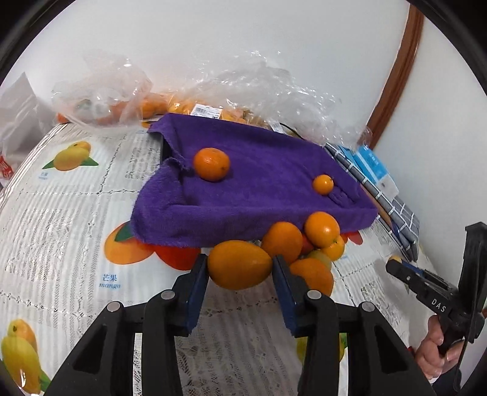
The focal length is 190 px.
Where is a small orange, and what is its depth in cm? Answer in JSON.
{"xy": [210, 162], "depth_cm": 19.4}
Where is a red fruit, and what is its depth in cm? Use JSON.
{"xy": [181, 259], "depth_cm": 13.9}
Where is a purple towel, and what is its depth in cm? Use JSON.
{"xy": [266, 187], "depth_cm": 24.1}
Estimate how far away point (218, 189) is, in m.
0.204
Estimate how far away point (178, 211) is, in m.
0.122
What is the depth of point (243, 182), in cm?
23.1
